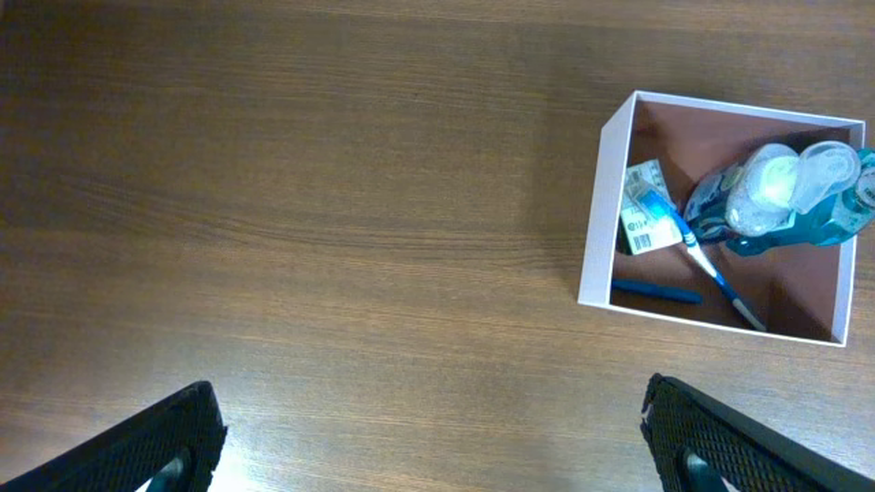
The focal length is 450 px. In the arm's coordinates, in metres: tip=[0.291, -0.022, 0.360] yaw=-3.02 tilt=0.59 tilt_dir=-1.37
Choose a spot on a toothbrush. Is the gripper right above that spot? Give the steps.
Toothbrush: pixel (648, 198)
Spot straight below the gripper: (458, 325)
Offset right in the image ≈ 0.182 m
Offset up in the image ≈ 0.123 m
Image right, in the arm's axes = (cos(yaw), sin(yaw)) = (cos(-3.02), sin(-3.02)) = (-0.993, -0.121)
Image up, in the arm's axes = (-sin(yaw), cos(yaw)) = (0.121, -0.993)
Move = offset right × image right + offset up × image up = 0.182 × (-0.993, -0.121) + 0.123 × (0.121, -0.993) = (-0.166, -0.144) m
Goal = tip + move = (0.291, -0.022) + (-0.166, -0.144) = (0.125, -0.166) m
Distance to move = √((-0.166)² + (-0.144)²) = 0.220 m
Lined up (within 0.02 m)? 0.220 ≥ 0.02, so no
